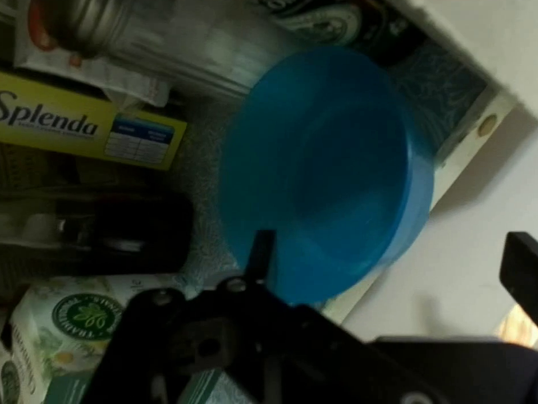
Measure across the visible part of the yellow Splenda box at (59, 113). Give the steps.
Physical span: about 4.6 cm
Edge pixels: (51, 150), (65, 89)
Span in the image = sqrt((65 - 51)^2 + (150 - 89)^2) = 63 px
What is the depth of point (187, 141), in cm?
34.3
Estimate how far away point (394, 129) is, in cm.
20.5
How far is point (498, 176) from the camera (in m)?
0.275
